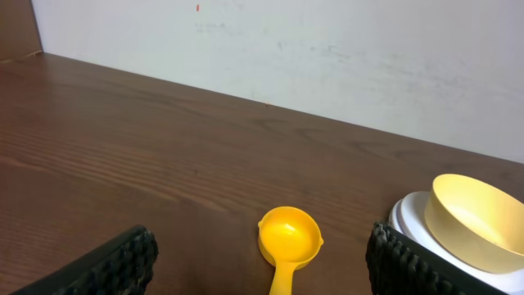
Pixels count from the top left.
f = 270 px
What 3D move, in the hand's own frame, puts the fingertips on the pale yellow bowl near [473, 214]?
263 millimeters right, 148 millimeters down, 190 millimeters forward
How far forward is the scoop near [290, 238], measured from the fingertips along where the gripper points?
148 millimeters
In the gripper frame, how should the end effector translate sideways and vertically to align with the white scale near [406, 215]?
176 millimeters right, 147 millimeters down
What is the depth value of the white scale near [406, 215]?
326 millimeters
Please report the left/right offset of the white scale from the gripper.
176 millimeters right
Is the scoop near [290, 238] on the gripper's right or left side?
right
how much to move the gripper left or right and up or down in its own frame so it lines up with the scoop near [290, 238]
30 millimeters right, 147 millimeters down
